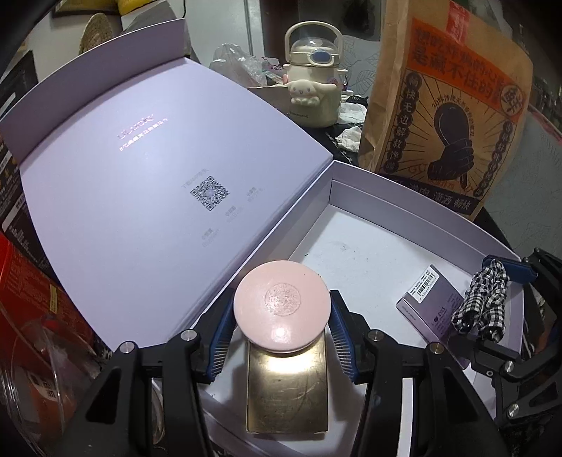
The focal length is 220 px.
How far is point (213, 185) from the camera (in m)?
0.131
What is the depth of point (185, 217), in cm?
11.9
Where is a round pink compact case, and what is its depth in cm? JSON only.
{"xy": [281, 300], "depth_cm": 10.4}
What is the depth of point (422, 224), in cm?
17.1
